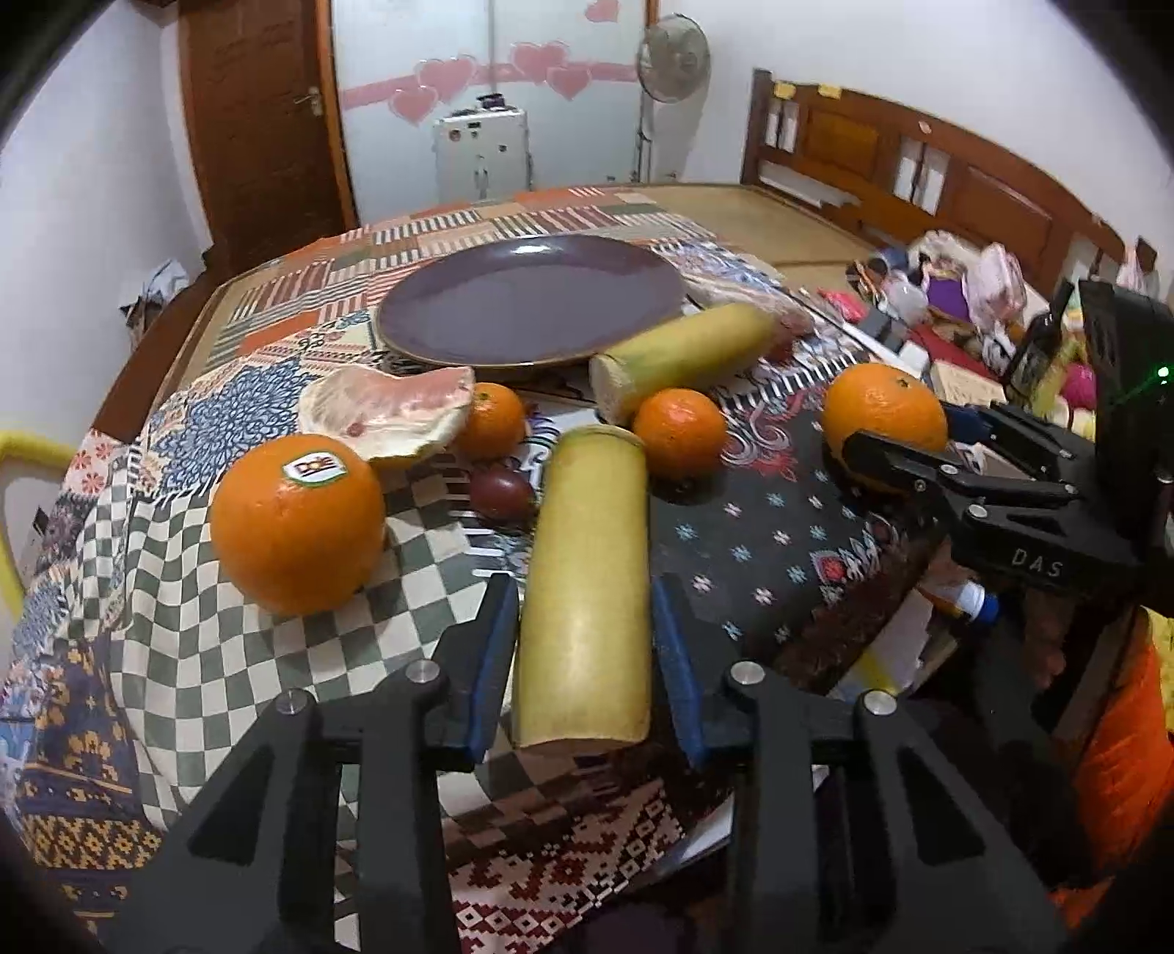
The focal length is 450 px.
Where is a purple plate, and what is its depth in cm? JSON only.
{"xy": [544, 299], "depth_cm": 28.0}
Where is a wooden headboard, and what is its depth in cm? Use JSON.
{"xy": [915, 173], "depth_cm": 82.9}
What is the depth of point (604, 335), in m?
0.243
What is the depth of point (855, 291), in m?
0.789
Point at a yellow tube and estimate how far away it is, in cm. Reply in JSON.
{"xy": [585, 641], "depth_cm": 9.6}
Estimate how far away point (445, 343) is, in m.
0.237
